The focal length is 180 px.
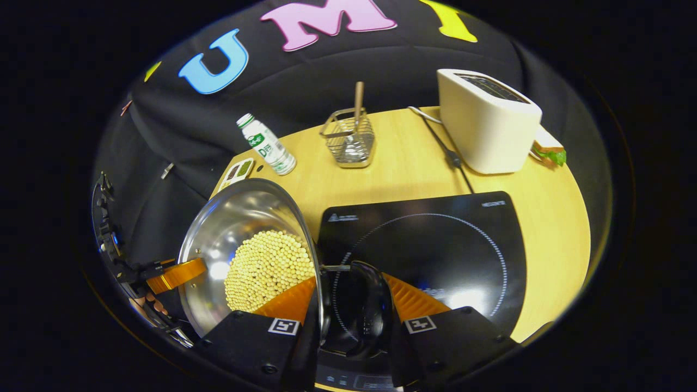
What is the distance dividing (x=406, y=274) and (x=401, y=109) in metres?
0.640

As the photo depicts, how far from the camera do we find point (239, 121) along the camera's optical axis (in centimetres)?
29.8

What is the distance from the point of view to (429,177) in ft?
0.963

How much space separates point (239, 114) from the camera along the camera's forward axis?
51.9 centimetres

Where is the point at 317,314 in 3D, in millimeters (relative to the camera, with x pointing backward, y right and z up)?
(-78, -18, -73)

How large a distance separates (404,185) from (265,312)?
0.951 ft

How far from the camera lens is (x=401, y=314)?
72 millimetres

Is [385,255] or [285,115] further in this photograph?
[285,115]

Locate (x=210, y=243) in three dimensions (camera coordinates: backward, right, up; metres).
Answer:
(-0.205, -0.222, -0.079)

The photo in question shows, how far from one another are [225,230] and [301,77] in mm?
602

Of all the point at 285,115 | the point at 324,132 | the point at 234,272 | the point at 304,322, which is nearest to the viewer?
the point at 304,322

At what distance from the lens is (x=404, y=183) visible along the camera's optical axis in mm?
303

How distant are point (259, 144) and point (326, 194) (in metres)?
0.206

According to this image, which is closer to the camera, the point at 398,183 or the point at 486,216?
the point at 486,216

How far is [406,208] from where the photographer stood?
0.707ft

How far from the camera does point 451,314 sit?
59 millimetres

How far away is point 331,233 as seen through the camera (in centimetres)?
23.0
